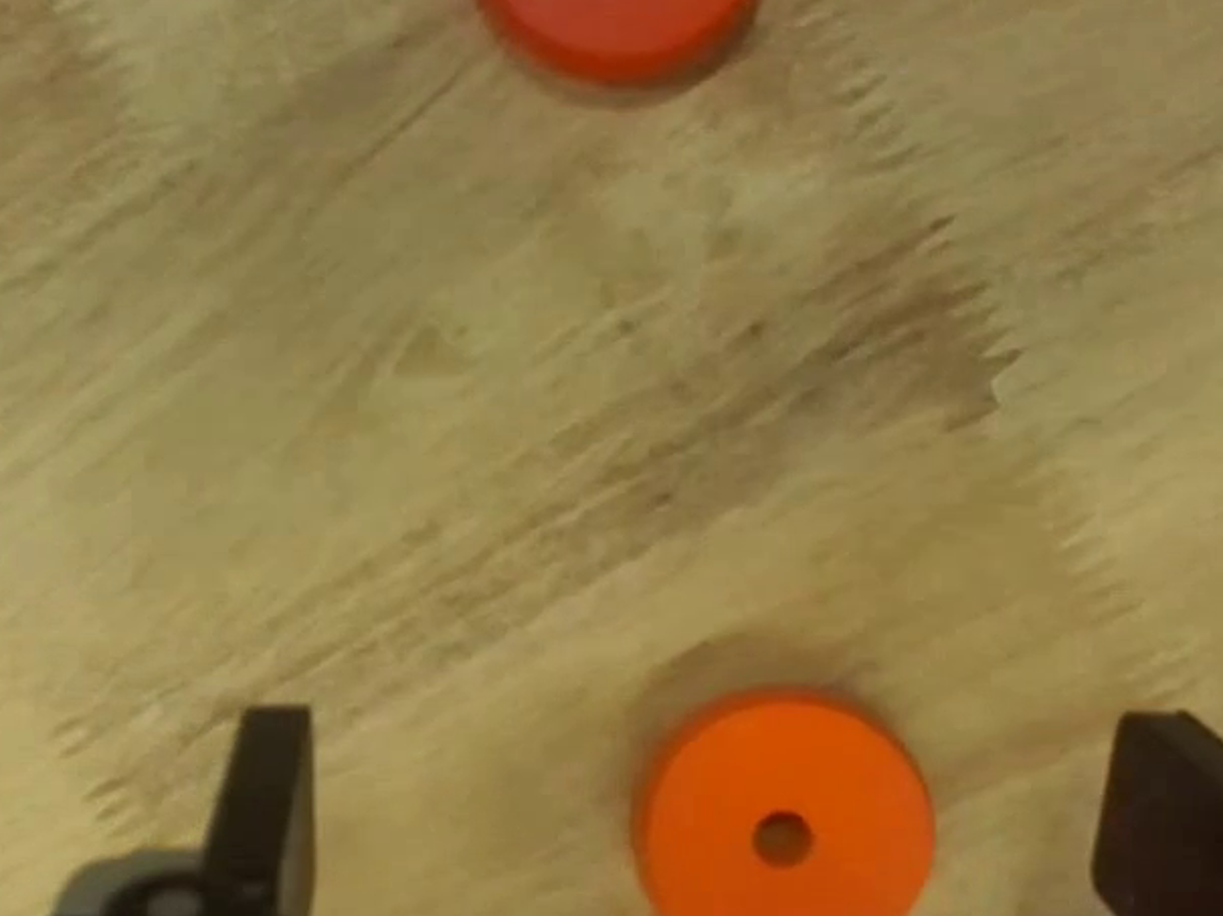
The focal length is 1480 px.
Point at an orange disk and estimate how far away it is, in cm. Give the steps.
Location: (787, 813)
Edge pixels: (635, 833), (932, 833)
Size in pixels = 932 - 635 = 297 px
Real size ≈ 3.5 cm
Depth = focal length · real size / size in pixels = 1480 · 3.5 / 297 = 17.4 cm
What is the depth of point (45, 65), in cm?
19.0
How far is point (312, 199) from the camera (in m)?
0.189
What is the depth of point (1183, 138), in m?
0.181
